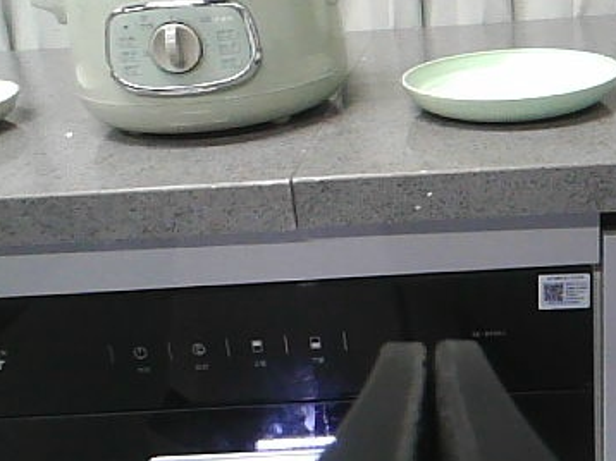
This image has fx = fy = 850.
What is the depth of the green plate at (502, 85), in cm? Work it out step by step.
Physical size ≈ 18.8 cm
Opposite edges: (403, 85), (613, 85)
Size in pixels = 613 − 403 = 210 px
Depth = focal length × physical size ÷ size in pixels = 850 × 18.8 ÷ 210 = 76.1 cm
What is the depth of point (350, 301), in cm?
66.8
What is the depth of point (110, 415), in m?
0.712
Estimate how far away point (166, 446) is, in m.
0.722
